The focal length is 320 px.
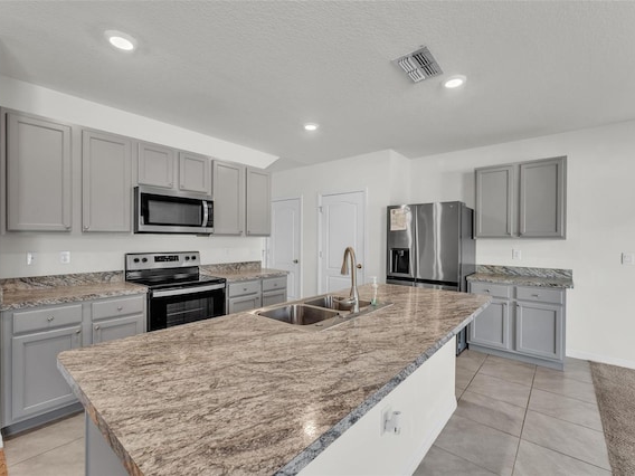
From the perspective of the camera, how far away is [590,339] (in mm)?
3375

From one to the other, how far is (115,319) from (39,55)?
6.32ft

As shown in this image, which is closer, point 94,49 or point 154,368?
point 154,368

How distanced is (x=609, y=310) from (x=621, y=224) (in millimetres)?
901

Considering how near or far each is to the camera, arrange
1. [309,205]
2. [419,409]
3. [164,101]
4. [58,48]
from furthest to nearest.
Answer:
[309,205] > [164,101] > [58,48] > [419,409]

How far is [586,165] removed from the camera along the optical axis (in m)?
3.41

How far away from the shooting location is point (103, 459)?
1.05 metres

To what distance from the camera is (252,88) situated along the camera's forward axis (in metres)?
2.62

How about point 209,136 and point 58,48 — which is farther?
point 209,136

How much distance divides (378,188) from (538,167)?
72.2 inches

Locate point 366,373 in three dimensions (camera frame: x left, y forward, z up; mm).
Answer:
(-147, 958, -409)

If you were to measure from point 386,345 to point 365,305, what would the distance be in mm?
761

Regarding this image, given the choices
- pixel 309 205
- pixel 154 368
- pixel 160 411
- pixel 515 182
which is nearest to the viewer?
pixel 160 411

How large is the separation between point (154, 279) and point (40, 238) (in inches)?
36.6

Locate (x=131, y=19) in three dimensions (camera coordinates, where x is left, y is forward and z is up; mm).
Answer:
(1061, 1839, 1248)

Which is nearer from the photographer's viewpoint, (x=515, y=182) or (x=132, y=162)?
(x=132, y=162)

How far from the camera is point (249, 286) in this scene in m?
3.51

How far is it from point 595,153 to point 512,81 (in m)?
1.79

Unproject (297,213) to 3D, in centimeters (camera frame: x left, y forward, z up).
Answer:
(33, 536, 40)

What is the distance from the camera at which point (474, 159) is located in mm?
4128

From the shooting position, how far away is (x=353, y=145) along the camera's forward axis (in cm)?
413

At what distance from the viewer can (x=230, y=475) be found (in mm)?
537

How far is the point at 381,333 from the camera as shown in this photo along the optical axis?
135 centimetres
